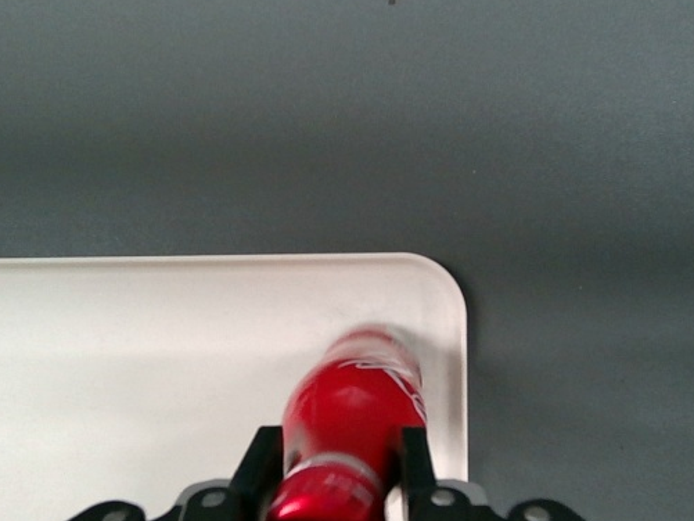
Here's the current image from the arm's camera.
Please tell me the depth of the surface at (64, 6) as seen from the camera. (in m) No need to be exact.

Approximately 0.33 m.

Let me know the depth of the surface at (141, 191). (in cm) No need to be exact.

Approximately 32 cm.

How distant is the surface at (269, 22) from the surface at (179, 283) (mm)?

Approximately 161 mm.

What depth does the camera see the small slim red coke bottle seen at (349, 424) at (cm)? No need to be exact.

Approximately 16 cm.

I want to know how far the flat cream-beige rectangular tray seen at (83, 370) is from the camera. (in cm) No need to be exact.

Approximately 32 cm.

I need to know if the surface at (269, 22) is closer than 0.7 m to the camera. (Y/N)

Y.

